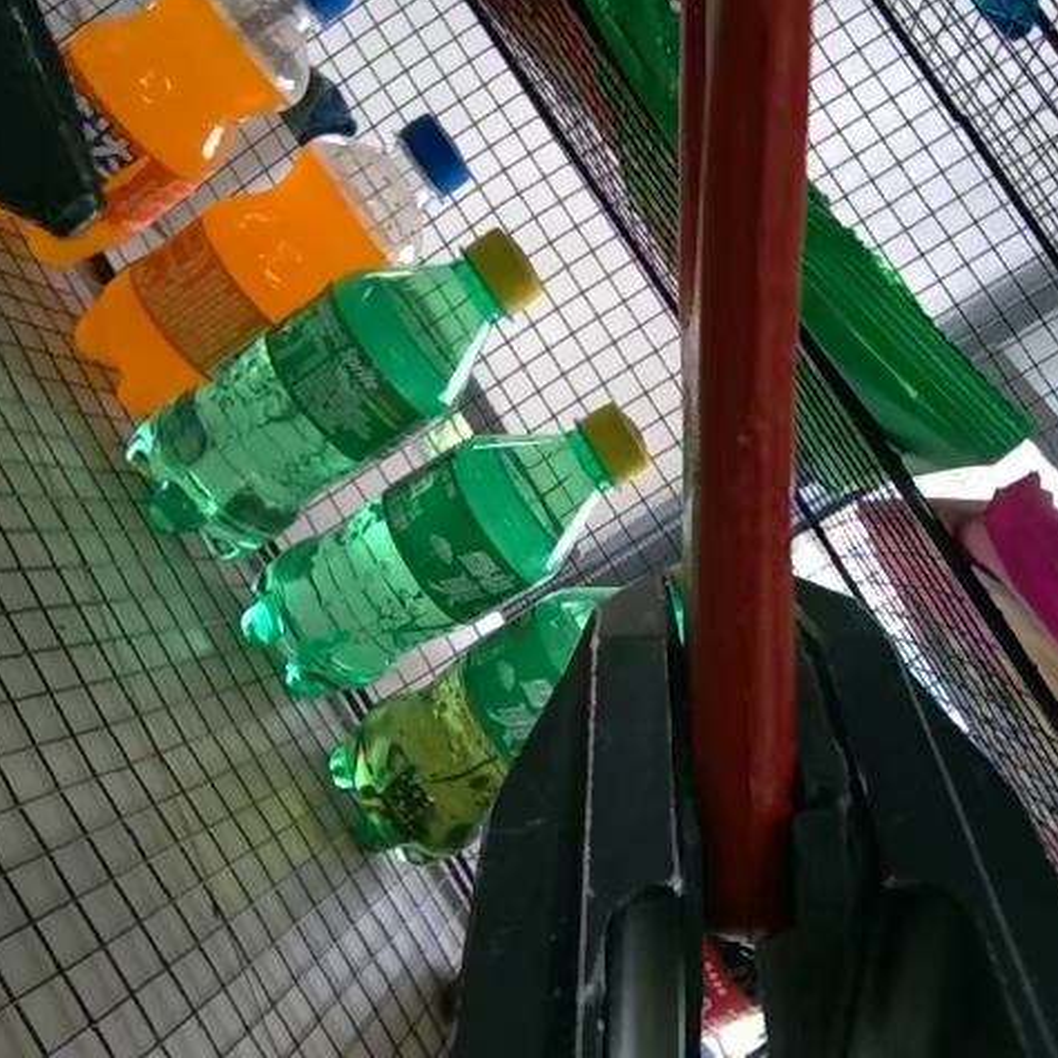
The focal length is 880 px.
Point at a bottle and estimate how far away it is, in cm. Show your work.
Position in the image: (369, 364)
Edges: (152, 520), (522, 254)
Size in the image = √((522 − 152)² + (520 − 254)²) = 456 px
Physical size ≈ 15.8 cm
Depth = focal length × physical size / size in the image = 880 × 15.8 / 456 = 30.5 cm
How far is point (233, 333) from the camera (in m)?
0.312
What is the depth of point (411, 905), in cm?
31.6
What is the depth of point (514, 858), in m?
0.061
